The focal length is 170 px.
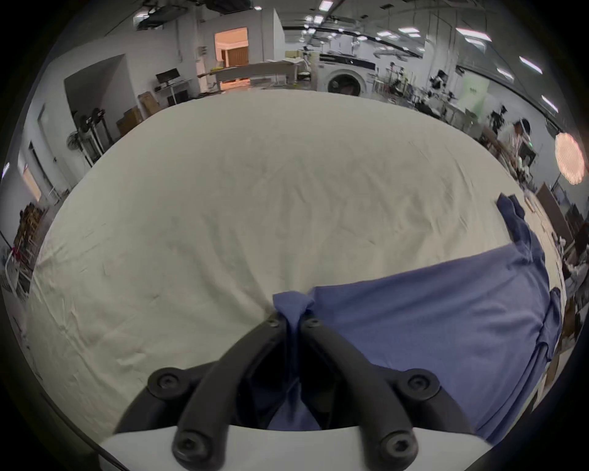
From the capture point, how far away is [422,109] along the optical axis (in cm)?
280.7
